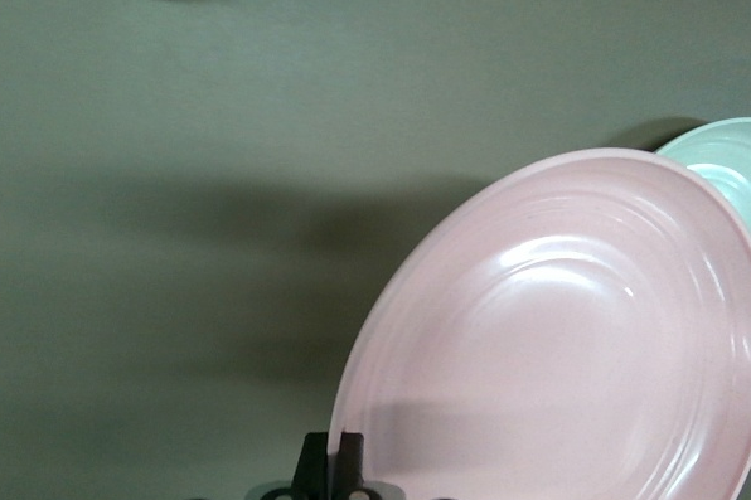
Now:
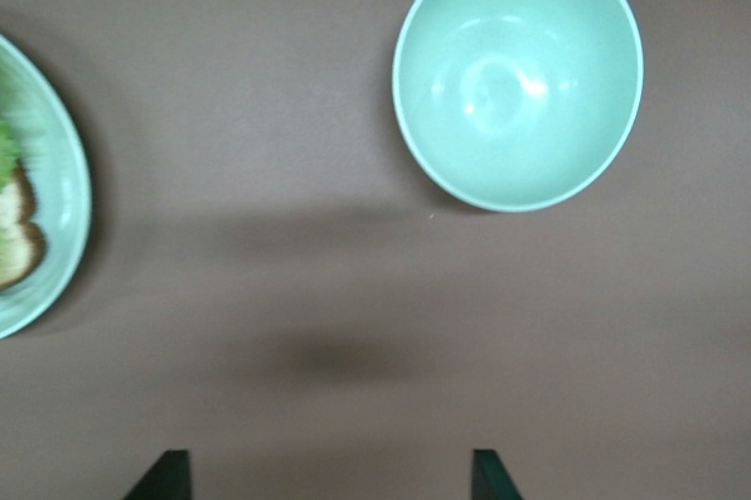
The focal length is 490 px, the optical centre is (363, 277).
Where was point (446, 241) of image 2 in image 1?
[72, 19]
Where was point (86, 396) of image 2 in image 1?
out of view
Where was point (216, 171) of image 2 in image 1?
out of view
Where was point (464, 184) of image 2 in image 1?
out of view
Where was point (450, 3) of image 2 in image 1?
out of view
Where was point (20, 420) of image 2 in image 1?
out of view
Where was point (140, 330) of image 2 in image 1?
out of view
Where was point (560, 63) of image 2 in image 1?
out of view
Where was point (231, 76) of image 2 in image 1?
out of view
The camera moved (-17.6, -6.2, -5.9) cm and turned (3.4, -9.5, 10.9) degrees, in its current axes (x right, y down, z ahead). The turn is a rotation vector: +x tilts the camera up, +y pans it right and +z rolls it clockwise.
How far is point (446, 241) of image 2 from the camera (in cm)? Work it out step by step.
In image 1: (72, 19)
Lens distortion: small
With the camera's turn undone = (72, 19) rotated by (-3.4, 9.5, -10.9) degrees = (143, 120)
Shift in x = 143 - 446 = -303 px
Pixels from centre = 143 - 363 = -220 px
Depth = (focal length * move right - pixels from centre * move ahead) / shift = (490 * (-17.6) - (-220) * (-5.9)) / (-303) = (-8624 - 1298) / (-303) = -9922 / (-303) = 32.7 cm
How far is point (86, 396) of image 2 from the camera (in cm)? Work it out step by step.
In image 1: out of view, so can't triangulate
Estimated depth: about 32.7 cm
